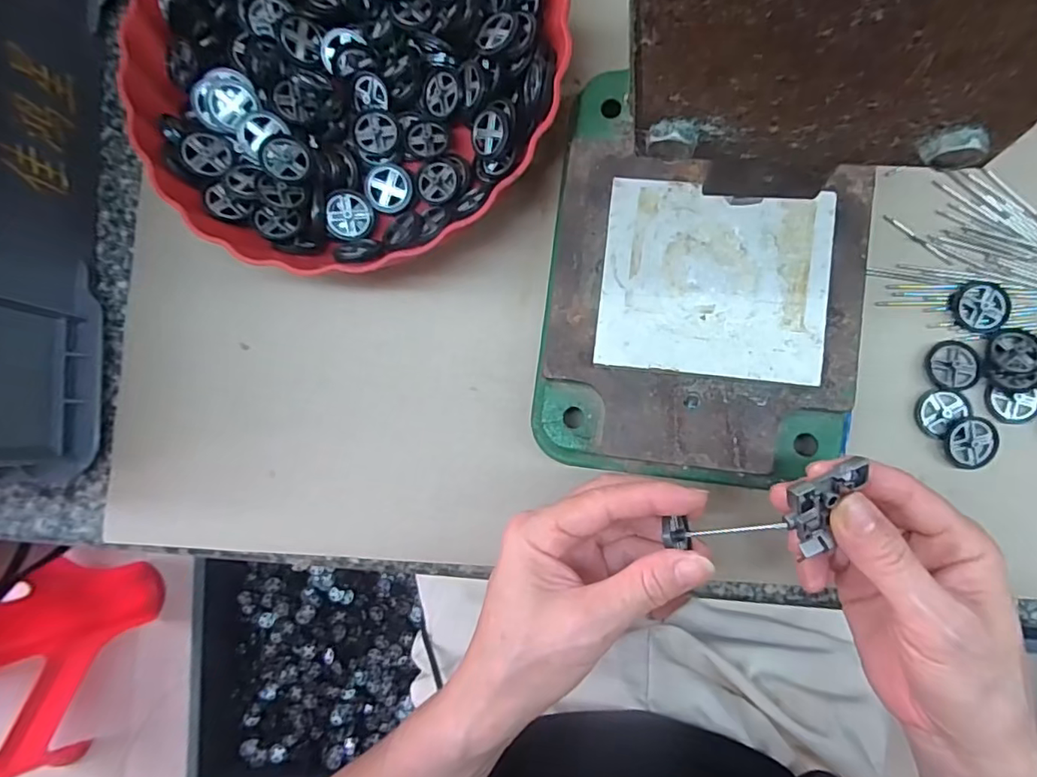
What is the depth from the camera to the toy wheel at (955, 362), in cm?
30.3
